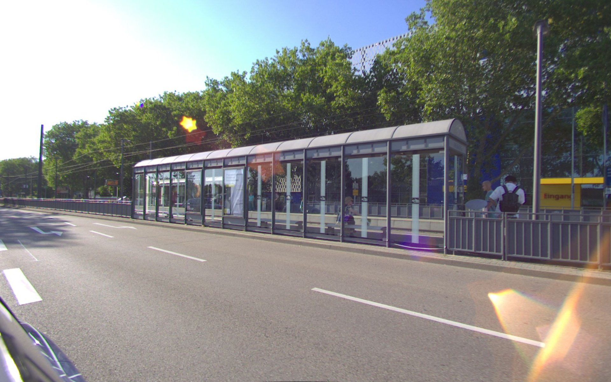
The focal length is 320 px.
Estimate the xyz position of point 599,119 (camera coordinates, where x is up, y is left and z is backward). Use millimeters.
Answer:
(6033, -26284, -27968)

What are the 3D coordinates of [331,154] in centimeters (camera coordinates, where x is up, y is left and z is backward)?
(98, -89, -909)

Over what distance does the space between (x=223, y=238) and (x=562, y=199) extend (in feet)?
169

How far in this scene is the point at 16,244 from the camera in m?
9.66

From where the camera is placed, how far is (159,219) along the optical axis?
51.6 feet

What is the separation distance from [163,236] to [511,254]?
10.5m

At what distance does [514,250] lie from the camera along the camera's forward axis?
20.5ft

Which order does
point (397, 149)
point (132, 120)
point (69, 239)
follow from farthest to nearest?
point (132, 120), point (69, 239), point (397, 149)

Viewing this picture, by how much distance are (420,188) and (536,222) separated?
2.31 m

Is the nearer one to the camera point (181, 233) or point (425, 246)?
point (425, 246)

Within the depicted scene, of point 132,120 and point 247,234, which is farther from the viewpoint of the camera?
point 132,120

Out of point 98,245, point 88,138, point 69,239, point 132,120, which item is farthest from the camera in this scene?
point 88,138

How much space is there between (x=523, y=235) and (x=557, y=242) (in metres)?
0.51

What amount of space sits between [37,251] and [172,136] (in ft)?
129

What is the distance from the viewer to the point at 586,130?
100ft

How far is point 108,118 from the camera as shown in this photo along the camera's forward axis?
173ft

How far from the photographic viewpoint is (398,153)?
8395mm

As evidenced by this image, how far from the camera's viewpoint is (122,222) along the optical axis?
55.2 ft

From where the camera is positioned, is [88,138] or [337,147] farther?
[88,138]

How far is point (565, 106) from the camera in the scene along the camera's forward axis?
22.4 meters

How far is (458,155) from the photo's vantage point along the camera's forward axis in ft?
28.3

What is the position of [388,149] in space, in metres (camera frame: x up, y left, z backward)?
(0.99, -2.21, -8.03)

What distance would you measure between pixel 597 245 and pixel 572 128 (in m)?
29.6
